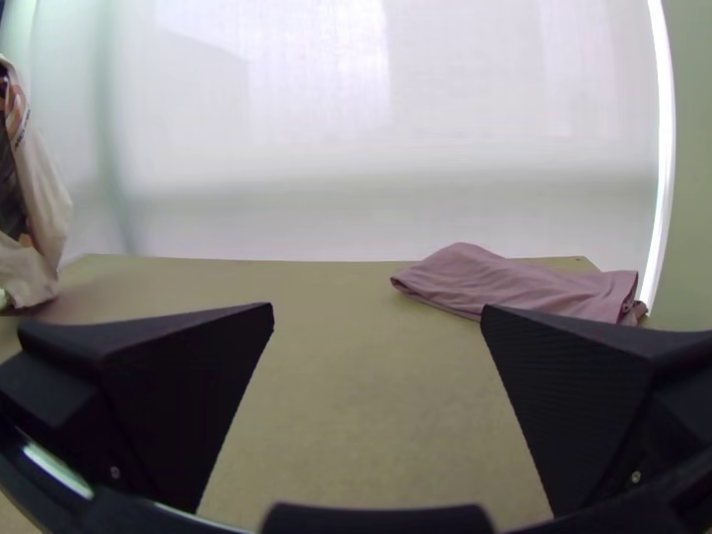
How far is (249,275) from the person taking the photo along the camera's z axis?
0.565 metres

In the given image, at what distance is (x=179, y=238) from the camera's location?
2.374 ft

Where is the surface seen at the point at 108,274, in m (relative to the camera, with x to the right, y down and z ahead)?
(-0.543, 0.034, 0.600)

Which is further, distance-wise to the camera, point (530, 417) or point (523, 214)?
point (523, 214)

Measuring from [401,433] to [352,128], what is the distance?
0.503m

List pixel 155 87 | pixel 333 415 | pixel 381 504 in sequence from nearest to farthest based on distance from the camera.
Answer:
1. pixel 381 504
2. pixel 333 415
3. pixel 155 87

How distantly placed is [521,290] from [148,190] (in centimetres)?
80.1

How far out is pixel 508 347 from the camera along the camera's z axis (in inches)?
3.52

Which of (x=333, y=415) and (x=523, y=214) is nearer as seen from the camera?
(x=333, y=415)

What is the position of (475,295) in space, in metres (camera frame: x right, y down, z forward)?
(0.142, 0.036, 0.391)

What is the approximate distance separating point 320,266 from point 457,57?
1.438ft

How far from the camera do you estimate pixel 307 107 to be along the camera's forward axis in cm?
57.0

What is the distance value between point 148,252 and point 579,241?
3.260ft

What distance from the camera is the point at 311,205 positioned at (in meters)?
0.633

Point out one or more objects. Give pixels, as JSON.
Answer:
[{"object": "t-shirt", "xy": [38, 213]}]

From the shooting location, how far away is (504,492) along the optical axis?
0.169 m

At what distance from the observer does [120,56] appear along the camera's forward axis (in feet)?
1.933

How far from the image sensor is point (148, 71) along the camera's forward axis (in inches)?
23.37
